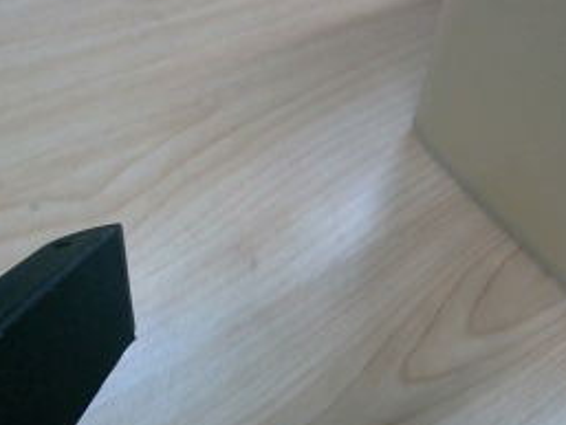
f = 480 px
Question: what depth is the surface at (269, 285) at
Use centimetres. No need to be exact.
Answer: 16

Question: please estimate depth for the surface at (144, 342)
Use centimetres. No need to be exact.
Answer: 15

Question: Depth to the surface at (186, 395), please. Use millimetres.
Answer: 141

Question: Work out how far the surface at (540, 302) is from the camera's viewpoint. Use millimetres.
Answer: 158

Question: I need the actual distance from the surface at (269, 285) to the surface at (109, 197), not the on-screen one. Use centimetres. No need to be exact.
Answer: 7

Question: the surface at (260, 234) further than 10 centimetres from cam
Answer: Yes

